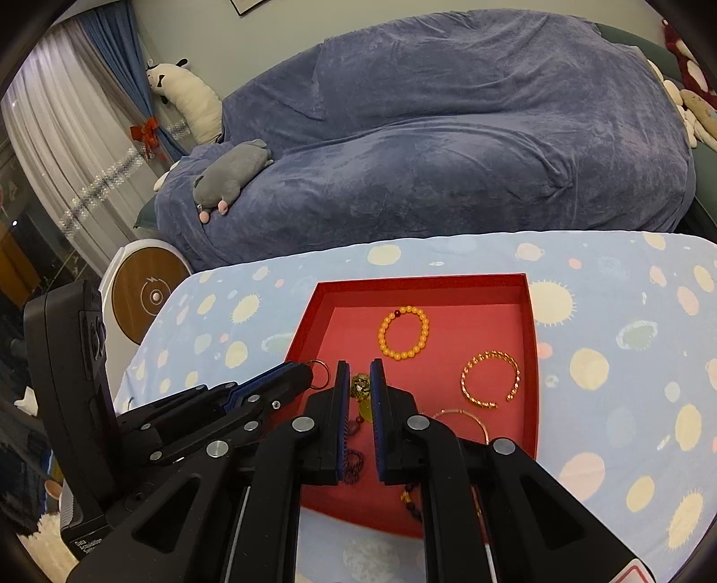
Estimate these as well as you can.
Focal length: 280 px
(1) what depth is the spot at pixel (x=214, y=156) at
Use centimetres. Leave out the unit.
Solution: 118.1
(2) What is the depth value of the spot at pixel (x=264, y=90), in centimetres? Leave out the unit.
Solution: 108.9
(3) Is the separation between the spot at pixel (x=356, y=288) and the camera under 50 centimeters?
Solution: yes
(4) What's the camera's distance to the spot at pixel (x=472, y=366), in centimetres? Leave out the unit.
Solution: 25.5
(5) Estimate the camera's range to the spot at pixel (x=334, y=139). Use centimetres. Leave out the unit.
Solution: 108.2
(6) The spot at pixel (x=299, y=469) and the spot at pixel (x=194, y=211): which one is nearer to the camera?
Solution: spot at pixel (x=299, y=469)
